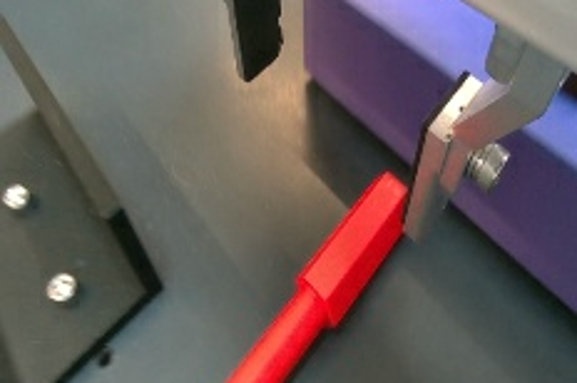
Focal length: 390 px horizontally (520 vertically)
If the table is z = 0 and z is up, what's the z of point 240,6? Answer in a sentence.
Its height is 0.066 m.
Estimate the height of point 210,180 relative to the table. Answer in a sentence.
Its height is 0.000 m.
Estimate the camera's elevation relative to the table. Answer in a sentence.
The camera is at 0.157 m.
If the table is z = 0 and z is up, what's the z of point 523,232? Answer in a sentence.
It's 0.018 m up.
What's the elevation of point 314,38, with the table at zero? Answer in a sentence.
Its height is 0.025 m.
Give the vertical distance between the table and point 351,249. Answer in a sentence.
It's 0.020 m up.
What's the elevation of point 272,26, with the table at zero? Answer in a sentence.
Its height is 0.052 m.
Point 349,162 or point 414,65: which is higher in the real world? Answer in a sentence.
It's point 414,65.
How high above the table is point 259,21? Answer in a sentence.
Its height is 0.057 m.
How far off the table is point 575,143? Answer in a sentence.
It's 0.054 m up.
